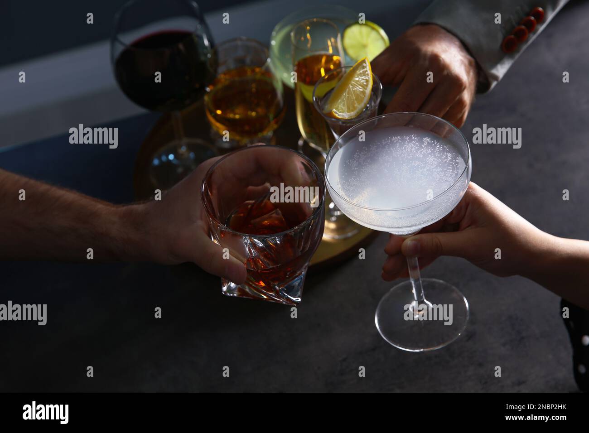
Q1. Any idea how wide the lemon wedge at (351, 92) is?
A1. 0.025 metres

Q2. Need to know how long the coupe cocktail glass at (404, 204) is before moving on.
A2. 0.158 metres

